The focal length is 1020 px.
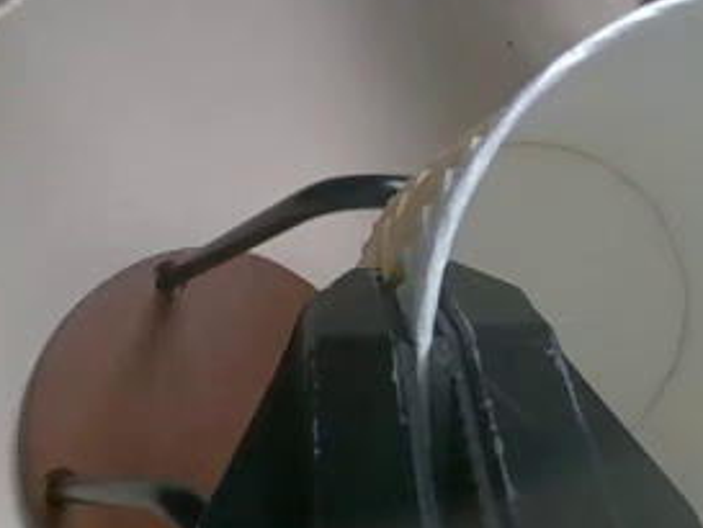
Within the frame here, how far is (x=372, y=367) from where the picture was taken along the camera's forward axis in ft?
0.23

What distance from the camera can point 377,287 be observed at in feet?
0.28

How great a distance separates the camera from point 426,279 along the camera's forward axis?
0.08 m

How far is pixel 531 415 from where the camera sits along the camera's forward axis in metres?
0.07

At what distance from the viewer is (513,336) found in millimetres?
75

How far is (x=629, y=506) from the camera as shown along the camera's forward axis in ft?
0.22
